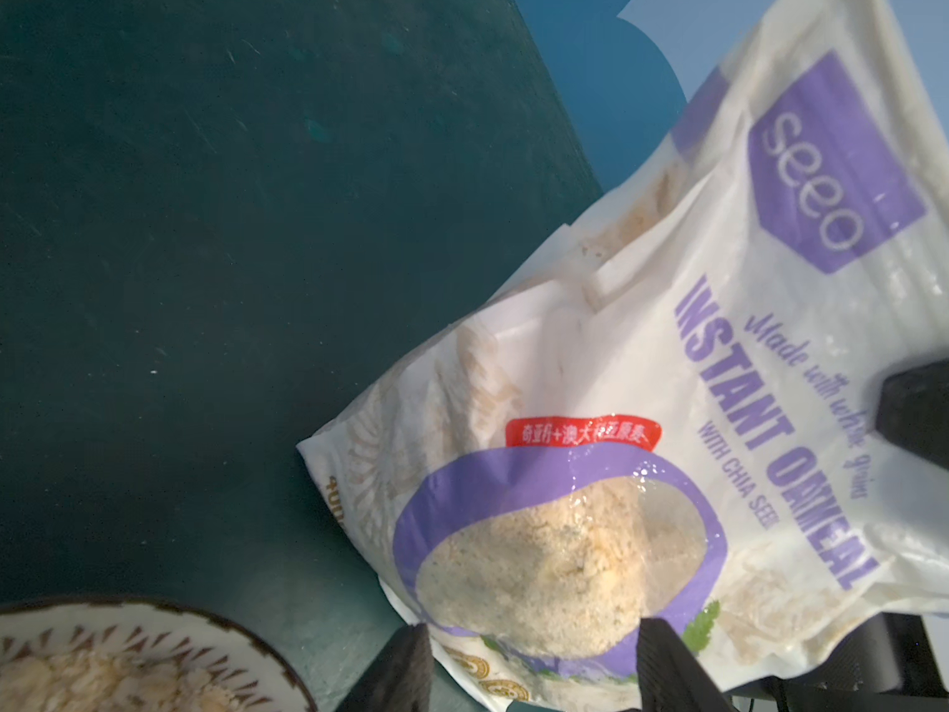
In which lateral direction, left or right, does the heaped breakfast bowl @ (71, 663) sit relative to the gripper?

left

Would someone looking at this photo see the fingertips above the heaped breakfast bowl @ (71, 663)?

yep

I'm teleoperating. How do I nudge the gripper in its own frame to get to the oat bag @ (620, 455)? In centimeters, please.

right 2.1 cm, then up 2.8 cm, then forward 2.2 cm

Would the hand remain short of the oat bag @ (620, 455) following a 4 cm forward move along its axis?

nope

